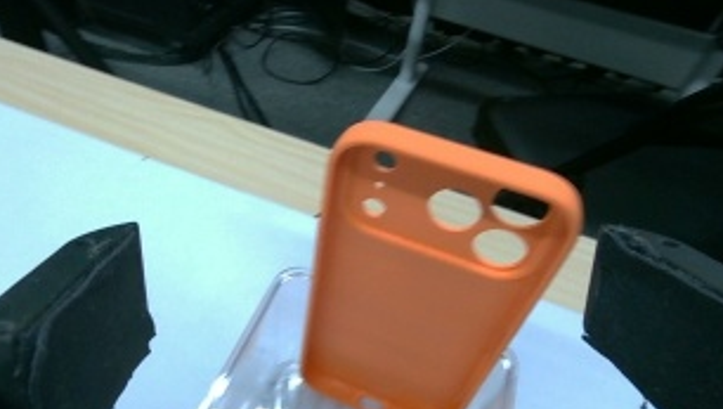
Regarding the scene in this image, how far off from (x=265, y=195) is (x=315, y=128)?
44.26 inches

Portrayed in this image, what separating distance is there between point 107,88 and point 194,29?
49.80 inches

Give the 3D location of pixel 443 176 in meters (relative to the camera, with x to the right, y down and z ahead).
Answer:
(0.024, -0.008, 0.154)

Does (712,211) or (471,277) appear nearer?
(471,277)

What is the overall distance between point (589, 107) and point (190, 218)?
83.1cm

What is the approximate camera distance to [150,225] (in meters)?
0.31

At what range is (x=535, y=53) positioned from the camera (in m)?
1.97

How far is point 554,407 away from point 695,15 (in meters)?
1.59

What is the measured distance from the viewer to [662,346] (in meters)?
0.08

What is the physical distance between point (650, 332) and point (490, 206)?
0.266 feet

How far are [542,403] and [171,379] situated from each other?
190mm

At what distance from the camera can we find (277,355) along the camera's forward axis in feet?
0.87

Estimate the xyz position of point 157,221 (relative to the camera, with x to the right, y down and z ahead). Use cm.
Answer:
(-13.0, 1.0, 31.6)

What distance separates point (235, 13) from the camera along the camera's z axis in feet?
5.70

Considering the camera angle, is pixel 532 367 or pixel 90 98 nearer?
pixel 532 367

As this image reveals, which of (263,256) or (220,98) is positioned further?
(220,98)

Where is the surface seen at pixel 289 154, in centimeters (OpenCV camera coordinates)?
(-5.9, -4.0, 41.4)

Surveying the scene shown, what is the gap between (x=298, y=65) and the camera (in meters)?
1.71

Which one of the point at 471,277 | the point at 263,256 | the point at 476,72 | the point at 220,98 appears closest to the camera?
the point at 471,277

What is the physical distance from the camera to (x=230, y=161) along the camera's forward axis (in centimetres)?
39.8

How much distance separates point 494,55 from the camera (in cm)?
199.1

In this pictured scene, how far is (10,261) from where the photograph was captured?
0.28 meters

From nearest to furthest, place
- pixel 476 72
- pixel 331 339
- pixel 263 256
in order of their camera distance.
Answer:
pixel 331 339 → pixel 263 256 → pixel 476 72
